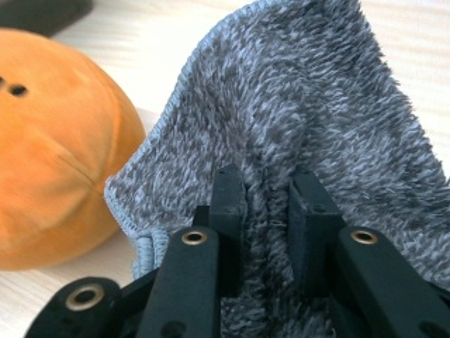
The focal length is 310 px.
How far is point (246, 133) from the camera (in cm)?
9.2
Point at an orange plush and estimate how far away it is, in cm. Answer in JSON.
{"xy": [40, 127], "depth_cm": 13.7}
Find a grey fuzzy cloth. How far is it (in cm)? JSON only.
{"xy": [287, 100], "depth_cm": 9.3}
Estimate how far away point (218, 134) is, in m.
0.098
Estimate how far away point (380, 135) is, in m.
0.119
